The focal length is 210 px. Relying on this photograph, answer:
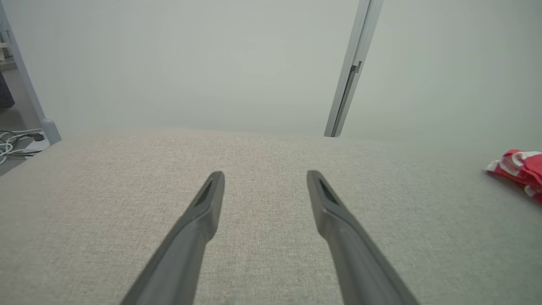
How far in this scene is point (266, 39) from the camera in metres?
0.611

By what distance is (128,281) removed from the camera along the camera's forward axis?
0.162 m

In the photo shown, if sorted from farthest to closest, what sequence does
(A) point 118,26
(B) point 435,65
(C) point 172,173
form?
(B) point 435,65 > (A) point 118,26 > (C) point 172,173

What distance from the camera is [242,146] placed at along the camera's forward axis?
37.0cm

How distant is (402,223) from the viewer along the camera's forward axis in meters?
0.243

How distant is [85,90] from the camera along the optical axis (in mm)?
649

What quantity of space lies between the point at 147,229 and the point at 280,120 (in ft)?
1.998

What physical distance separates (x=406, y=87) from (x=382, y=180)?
58.0cm

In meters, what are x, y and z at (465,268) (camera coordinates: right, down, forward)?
(0.199, 0.110, 0.201)

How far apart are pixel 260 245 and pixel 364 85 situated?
0.699 metres

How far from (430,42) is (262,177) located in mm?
749

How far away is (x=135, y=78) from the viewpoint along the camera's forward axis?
64.2cm

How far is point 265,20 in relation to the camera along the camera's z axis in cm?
58.5

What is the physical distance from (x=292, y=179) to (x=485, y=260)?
233 millimetres

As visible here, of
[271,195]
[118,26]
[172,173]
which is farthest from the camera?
[118,26]

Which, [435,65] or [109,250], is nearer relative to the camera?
[109,250]

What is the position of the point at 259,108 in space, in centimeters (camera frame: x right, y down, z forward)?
(-3.9, -18.3, 72.3)

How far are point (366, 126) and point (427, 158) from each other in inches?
16.04

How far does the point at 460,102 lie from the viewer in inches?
29.45

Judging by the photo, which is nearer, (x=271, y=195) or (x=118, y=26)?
(x=271, y=195)

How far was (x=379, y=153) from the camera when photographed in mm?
404

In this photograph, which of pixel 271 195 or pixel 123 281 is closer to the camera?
pixel 123 281

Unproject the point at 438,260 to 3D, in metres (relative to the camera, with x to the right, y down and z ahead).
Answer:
(0.173, 0.102, 0.206)
